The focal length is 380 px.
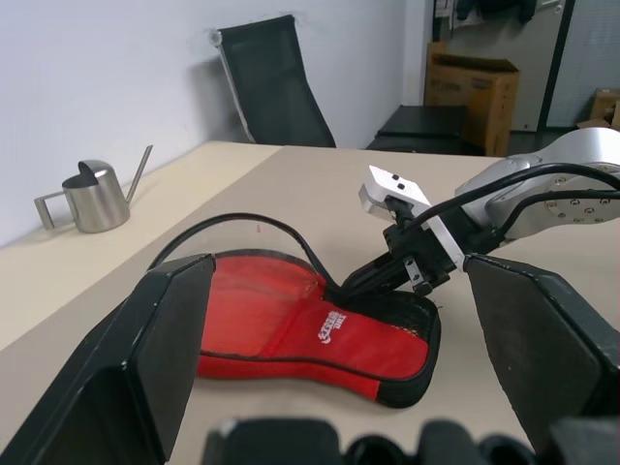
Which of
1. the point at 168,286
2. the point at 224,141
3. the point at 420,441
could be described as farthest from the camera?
the point at 224,141

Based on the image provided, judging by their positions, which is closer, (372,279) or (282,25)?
(372,279)

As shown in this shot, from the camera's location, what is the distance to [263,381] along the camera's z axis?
0.291 meters

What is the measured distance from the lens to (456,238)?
11.52 inches

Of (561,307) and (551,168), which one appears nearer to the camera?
(561,307)

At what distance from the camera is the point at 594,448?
4.9cm

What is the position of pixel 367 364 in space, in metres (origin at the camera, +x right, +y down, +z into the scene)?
(0.040, 0.091, 0.273)

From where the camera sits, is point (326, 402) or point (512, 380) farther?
point (326, 402)

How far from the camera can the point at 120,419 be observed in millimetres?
61

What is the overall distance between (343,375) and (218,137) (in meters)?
0.765

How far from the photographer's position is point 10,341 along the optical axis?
0.355 metres

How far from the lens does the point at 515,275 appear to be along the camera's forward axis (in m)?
0.081

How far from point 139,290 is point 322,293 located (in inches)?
11.43

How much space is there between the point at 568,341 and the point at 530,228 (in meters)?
0.244

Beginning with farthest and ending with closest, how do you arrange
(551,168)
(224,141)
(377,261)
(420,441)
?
(224,141) > (377,261) > (551,168) > (420,441)

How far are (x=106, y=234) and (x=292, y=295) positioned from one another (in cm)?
32.4

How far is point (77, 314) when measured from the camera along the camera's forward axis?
0.380 meters

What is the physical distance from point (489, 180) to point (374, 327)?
14.2 cm

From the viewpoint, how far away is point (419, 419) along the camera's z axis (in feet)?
0.835

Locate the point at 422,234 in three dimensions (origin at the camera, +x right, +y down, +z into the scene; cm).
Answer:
(8.6, -0.1, 29.8)

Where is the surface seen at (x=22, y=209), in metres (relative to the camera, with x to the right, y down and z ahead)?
(-0.415, -0.039, 0.544)

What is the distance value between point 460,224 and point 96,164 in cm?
48.5

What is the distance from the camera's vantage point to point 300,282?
1.231ft
